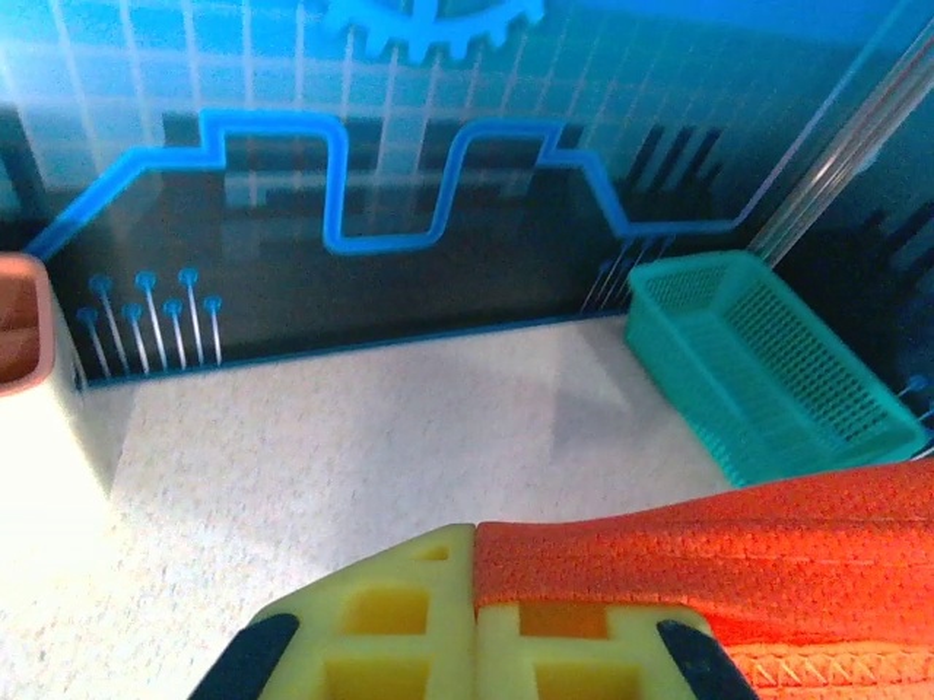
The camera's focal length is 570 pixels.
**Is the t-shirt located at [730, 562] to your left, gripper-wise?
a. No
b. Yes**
a.

